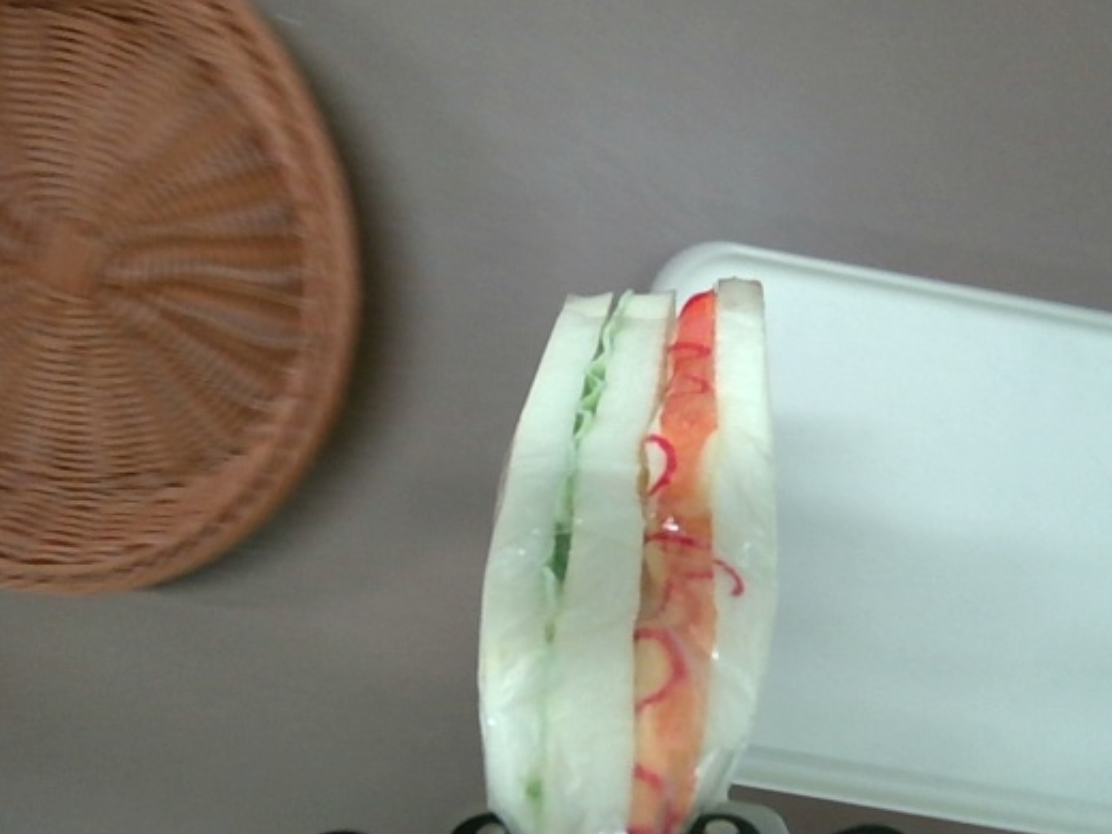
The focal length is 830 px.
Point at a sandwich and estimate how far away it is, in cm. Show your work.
Location: (629, 621)
Endpoints: (480, 641), (768, 641)
Span in the image = 768 − 480 = 288 px
True span ≈ 4.4 cm
Distance = focal length × true span ÷ span in the image = 830 × 4.4 ÷ 288 = 12.7 cm
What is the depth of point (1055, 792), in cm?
43.9
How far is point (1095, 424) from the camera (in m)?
0.399
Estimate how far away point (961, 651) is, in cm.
42.4
